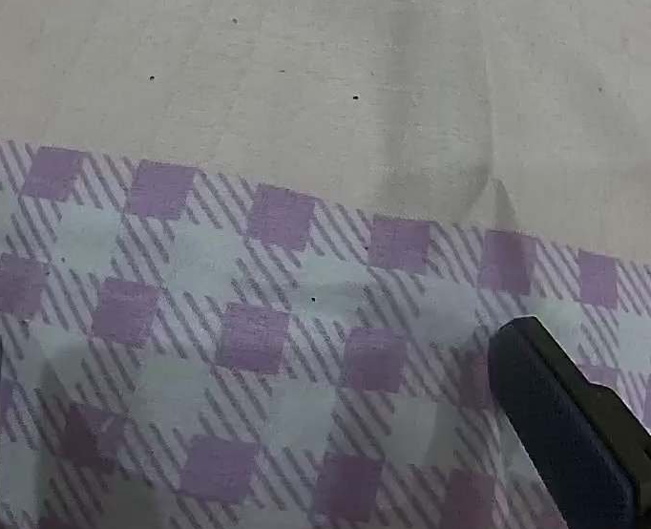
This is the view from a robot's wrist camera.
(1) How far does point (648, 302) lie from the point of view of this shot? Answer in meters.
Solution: 0.13m
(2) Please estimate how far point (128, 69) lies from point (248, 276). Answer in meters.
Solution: 0.06m
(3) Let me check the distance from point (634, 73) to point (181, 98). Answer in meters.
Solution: 0.13m
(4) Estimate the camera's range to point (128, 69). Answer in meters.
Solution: 0.13m
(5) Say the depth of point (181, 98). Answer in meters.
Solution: 0.13m
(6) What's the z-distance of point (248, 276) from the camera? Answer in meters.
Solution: 0.12m
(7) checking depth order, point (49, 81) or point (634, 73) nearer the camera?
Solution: point (49, 81)
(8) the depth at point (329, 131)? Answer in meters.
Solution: 0.13m
